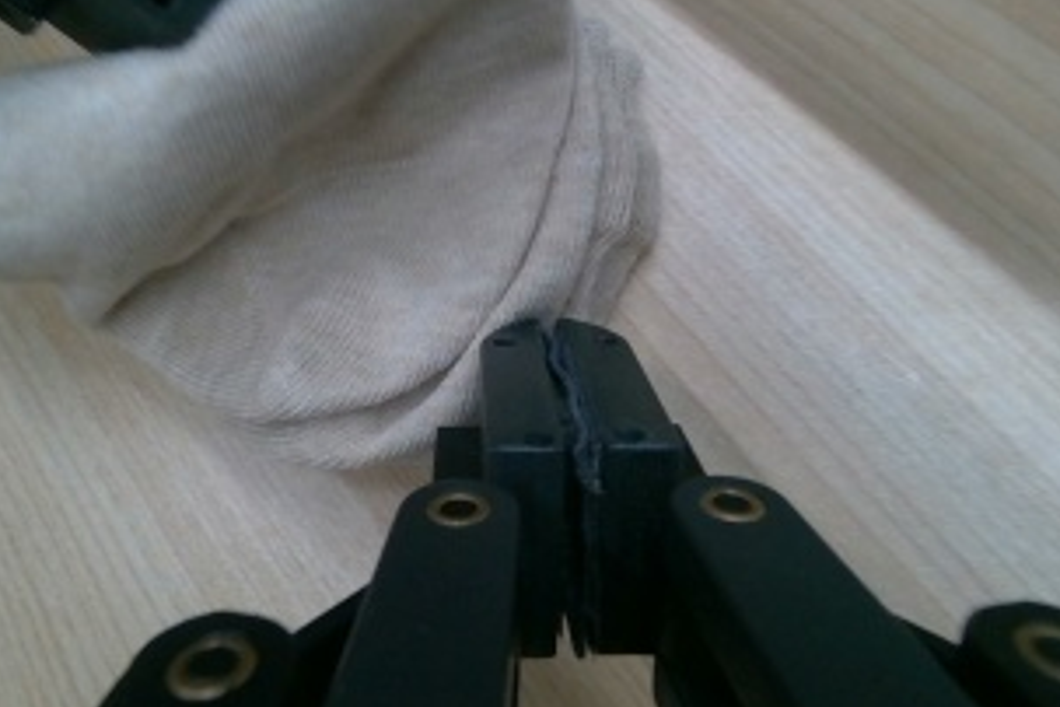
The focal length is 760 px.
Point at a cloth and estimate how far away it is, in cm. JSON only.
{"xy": [309, 194], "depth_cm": 10.1}
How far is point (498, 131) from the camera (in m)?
0.105
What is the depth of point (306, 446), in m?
0.114
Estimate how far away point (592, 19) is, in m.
0.133
